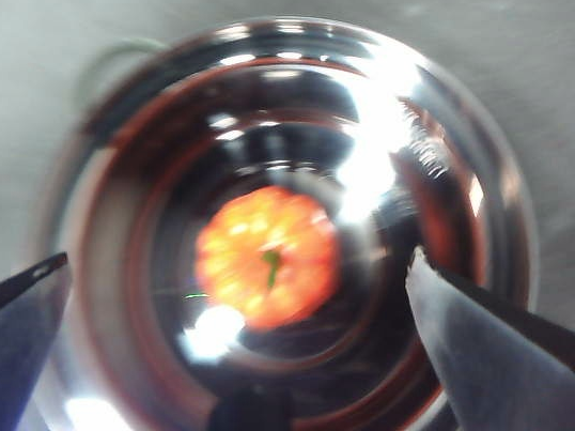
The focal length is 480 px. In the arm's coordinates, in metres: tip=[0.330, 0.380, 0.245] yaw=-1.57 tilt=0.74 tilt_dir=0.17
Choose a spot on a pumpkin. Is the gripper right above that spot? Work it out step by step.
Pumpkin: at (267, 258)
Where the gripper would land: (272, 306)
Gap right in the image ≈ -0.002 m
Gap up in the image ≈ 0.023 m
Image right, in the arm's axes = (cos(yaw), sin(yaw)) = (cos(-1.57), sin(-1.57)) = (0.001, -1.000)
Image up, in the arm's axes = (-sin(yaw), cos(yaw)) = (1.000, 0.001)
Move = gap right * image right + gap up * image up = -0.002 * (0.001, -1.000) + 0.023 * (1.000, 0.001) = (0.023, 0.002) m
Target = tip + move = (0.330, 0.380) + (0.023, 0.002) = (0.353, 0.382) m
Distance to move = sqrt(0.023^2 + 0.002^2) = 0.023 m
Lined up (within 0.02 m)? 0.023 >= 0.02, so no
